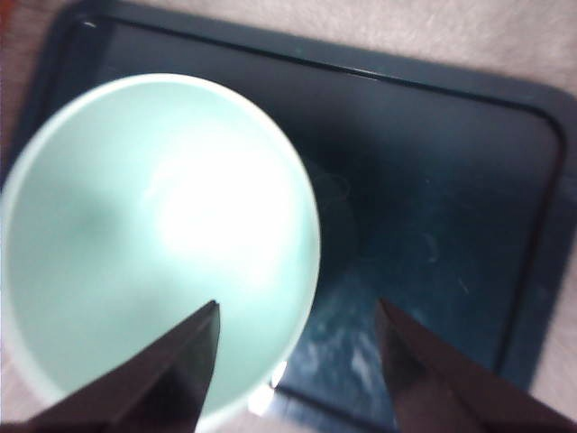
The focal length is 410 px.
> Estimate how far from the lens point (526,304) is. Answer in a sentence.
The camera is 159 mm from point (526,304).
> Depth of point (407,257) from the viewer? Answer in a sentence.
Point (407,257) sits about 171 mm away.
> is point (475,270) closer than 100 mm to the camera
Nope.
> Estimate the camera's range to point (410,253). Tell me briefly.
171 mm from the camera.
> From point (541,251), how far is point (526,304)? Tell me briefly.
Around 22 mm.
